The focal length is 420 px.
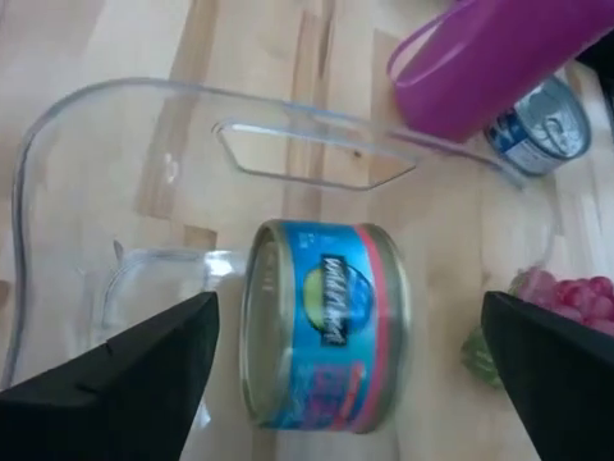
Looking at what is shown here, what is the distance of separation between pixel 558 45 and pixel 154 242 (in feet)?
0.76

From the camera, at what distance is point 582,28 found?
0.20 meters

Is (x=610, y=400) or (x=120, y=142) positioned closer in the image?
(x=610, y=400)

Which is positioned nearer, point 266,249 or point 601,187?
point 266,249

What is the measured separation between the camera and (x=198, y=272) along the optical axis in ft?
0.67

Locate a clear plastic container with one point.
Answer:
(136, 95)

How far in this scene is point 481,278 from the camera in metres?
0.27

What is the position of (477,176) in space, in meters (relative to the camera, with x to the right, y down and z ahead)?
(0.129, -0.041, 0.309)

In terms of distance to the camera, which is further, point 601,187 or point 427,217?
point 601,187

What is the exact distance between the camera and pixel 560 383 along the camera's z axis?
0.254ft

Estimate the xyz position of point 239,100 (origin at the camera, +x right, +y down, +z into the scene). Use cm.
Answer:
(-4.1, -7.9, 25.2)

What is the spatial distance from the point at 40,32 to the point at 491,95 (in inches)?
10.13

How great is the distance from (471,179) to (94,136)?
248 millimetres

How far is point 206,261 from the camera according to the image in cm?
20.9

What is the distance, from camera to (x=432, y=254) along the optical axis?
0.870ft

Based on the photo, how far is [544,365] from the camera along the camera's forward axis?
82 millimetres

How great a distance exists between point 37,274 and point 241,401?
0.10 meters

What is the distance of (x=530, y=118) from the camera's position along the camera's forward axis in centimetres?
31.3

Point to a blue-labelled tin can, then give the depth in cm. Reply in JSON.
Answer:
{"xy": [326, 324], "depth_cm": 12.9}
